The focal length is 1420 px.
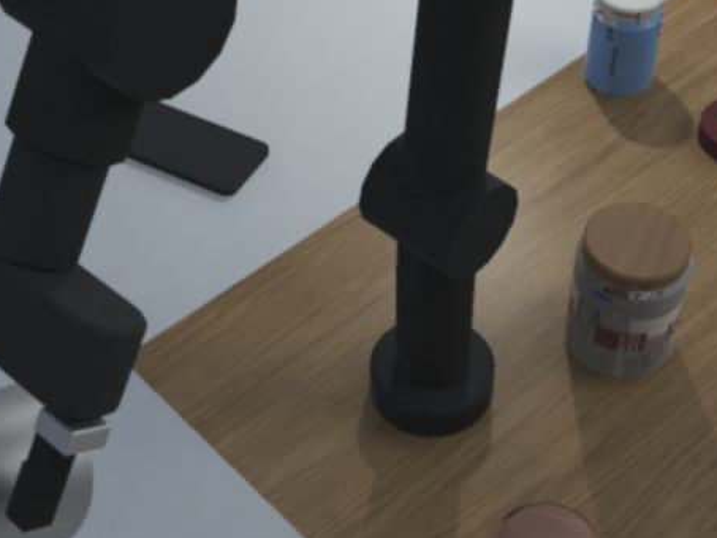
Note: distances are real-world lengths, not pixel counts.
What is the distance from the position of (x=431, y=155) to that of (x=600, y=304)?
0.223 meters

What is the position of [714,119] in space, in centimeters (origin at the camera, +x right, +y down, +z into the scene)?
(31.0, -13.0, 122.4)

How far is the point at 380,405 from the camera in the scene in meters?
1.032

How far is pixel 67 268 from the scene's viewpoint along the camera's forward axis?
24.74 inches

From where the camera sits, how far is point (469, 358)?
102.6 centimetres

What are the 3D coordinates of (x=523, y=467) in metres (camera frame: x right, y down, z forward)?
(0.118, 0.142, 1.013)

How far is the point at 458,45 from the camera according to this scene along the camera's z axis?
31.25 inches

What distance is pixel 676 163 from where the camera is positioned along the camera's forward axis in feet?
3.988

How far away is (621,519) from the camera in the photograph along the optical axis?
0.983 m

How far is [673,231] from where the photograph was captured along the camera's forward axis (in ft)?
3.306

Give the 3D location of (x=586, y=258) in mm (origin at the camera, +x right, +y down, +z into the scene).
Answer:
(162, -7, 1004)

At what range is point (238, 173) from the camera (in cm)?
120.4

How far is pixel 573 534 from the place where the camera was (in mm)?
837
